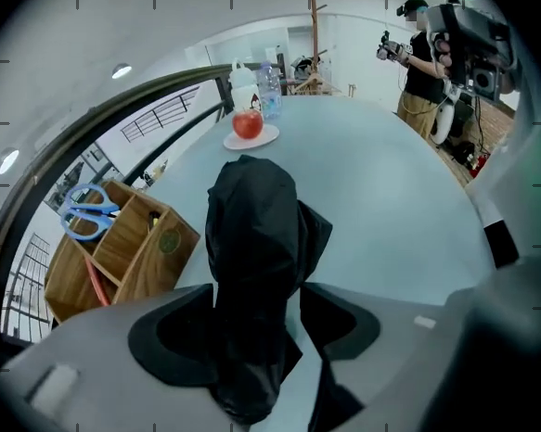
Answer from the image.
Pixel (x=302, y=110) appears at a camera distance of 461 mm.
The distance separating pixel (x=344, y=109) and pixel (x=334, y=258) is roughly 604 mm.
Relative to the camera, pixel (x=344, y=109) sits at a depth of 449 mm.
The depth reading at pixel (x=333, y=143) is 298 mm.
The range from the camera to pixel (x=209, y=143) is 391 mm.
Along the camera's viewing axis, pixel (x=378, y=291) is 124 mm out.
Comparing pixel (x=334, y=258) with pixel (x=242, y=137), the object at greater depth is pixel (x=242, y=137).
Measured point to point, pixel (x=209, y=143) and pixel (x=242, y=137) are 139 mm apart.
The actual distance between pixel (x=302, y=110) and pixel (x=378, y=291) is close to 595 mm.
